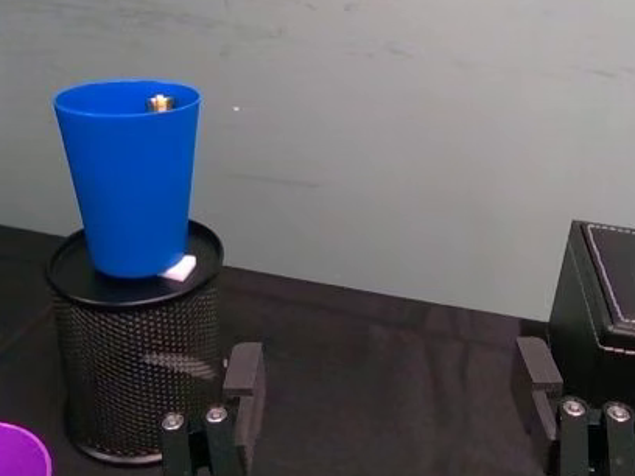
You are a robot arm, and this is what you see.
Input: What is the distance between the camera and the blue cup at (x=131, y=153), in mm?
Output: 253
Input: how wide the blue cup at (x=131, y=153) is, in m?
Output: 0.050
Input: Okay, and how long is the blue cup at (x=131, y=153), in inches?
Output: 3.7
